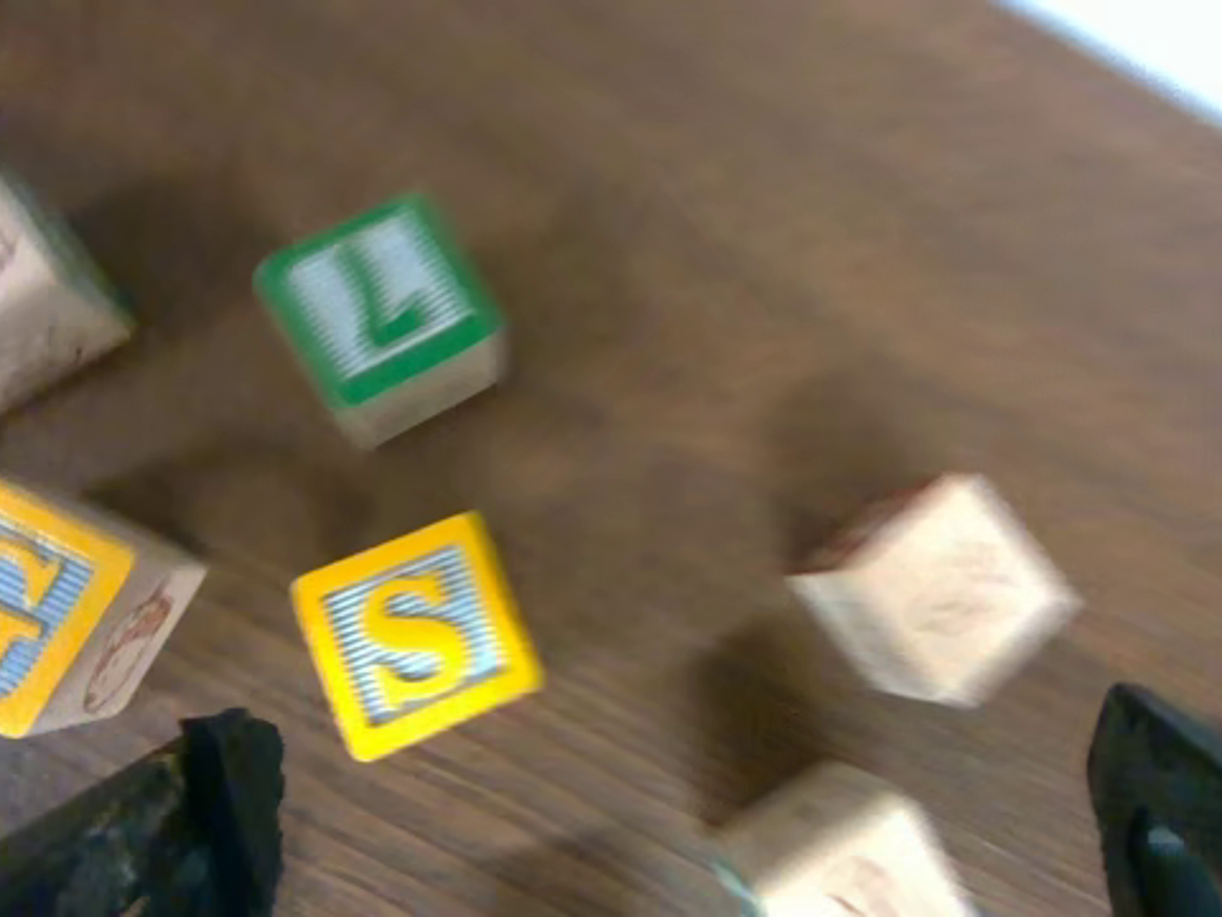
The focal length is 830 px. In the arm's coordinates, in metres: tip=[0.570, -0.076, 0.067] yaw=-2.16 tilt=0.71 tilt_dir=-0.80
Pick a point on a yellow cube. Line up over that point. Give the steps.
Yellow cube: pixel (408, 615)
Spot straight below the gripper: (590, 712)
Offset right in the image: about -0.033 m
Offset up in the image: about 0.017 m
Image right, in the arm's axes = (cos(yaw), sin(yaw)) = (cos(-2.16), sin(-2.16)) = (-0.556, -0.831)
Image up, in the arm's axes = (-sin(yaw), cos(yaw)) = (0.831, -0.556)
Move = offset right * image right + offset up * image up = -0.033 * (-0.556, -0.831) + 0.017 * (0.831, -0.556) = (0.032, 0.018) m
Goal = tip + move = (0.570, -0.076) + (0.032, 0.018) = (0.602, -0.058) m
Length of the move = sqrt(0.032^2 + 0.018^2) = 0.037 m
Lined up to begin with (within 0.02 m)? 0.037 >= 0.02, so no
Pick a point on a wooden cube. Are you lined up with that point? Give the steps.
Wooden cube: pixel (24, 597)
Spot straight below the gripper: (590, 712)
Offset right in the image: about -0.089 m
Offset up in the image: about 0.018 m
Image right, in the arm's axes = (cos(yaw), sin(yaw)) = (cos(-2.16), sin(-2.16)) = (-0.556, -0.831)
Image up, in the arm's axes = (-sin(yaw), cos(yaw)) = (0.831, -0.556)
Move = offset right * image right + offset up * image up = -0.089 * (-0.556, -0.831) + 0.018 * (0.831, -0.556) = (0.064, 0.064) m
Goal = tip + move = (0.570, -0.076) + (0.064, 0.064) = (0.634, -0.012) m
Length of the move = sqrt(0.064^2 + 0.064^2) = 0.091 m
Lined up (within 0.02 m)? 0.091 >= 0.02, so no
